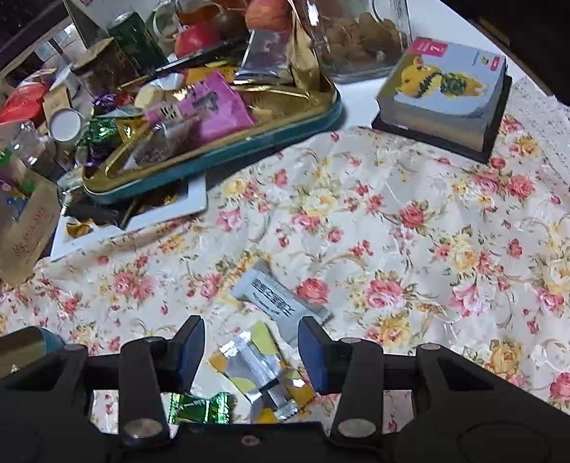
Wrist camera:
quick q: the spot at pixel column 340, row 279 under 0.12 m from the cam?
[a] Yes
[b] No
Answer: [b]
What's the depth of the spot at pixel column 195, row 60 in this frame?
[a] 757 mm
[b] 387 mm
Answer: [b]
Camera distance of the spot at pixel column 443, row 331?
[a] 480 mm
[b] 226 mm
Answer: [b]
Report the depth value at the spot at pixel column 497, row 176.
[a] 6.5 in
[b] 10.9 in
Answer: [b]
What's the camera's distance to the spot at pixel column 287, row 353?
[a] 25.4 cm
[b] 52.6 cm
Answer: [a]
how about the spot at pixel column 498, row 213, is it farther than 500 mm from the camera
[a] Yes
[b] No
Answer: [b]
